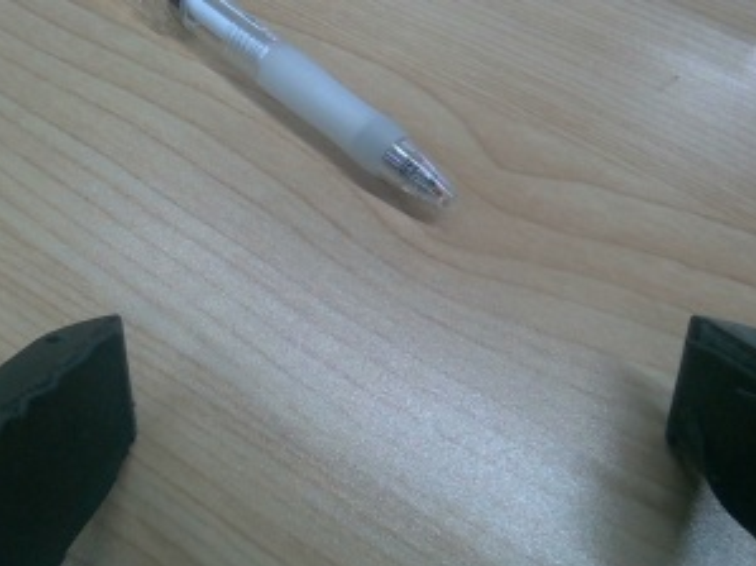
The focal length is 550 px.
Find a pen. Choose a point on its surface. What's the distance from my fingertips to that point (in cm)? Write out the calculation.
Where the fingertips would meet: pixel (394, 334), depth ≈ 11.2 cm
Pen: pixel (322, 94), depth ≈ 12.1 cm
Ahead = object depth - fingertip depth = 12.1 - 11.2 = 0.9 cm
Right of the fingertips ≈ -1.5 cm
Down from the fingertips ≈ -5.2 cm
Total distance = √(ahead² + right² + down²) = √(0.9² + (-1.5)² + (-5.2)²) = 5.5 cm
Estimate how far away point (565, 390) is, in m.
0.102
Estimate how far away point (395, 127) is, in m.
0.117
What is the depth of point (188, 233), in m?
0.117
